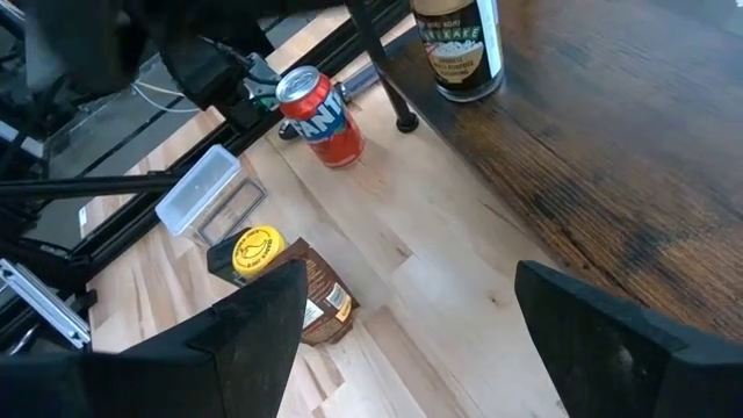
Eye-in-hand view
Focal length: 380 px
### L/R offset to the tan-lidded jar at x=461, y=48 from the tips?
right: 5.0 cm

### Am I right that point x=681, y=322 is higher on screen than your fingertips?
no

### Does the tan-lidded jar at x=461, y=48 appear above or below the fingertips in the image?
above

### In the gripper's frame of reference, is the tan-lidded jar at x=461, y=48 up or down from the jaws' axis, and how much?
up: 7.1 cm

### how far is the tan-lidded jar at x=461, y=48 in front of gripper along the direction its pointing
20.6 cm

